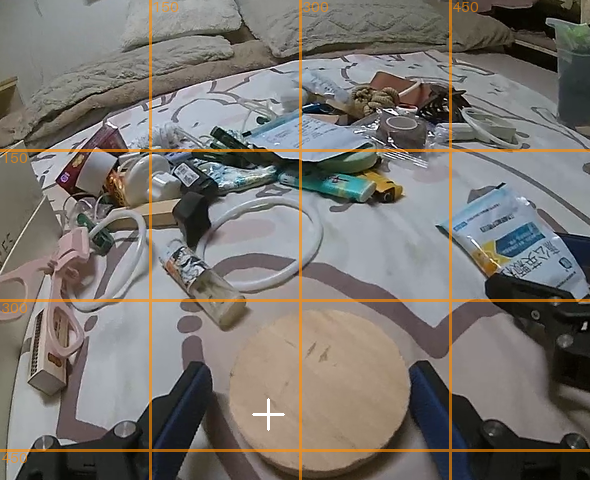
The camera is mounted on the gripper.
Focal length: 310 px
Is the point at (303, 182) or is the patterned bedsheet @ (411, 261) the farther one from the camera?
The point at (303, 182)
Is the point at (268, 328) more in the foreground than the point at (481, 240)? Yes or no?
Yes
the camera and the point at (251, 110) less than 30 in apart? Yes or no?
Yes
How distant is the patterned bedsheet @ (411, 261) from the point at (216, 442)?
5.2 in
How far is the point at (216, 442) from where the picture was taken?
3.9 in
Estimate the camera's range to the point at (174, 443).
2.8 in
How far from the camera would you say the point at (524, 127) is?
13.0 in
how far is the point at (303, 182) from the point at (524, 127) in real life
13.7 in
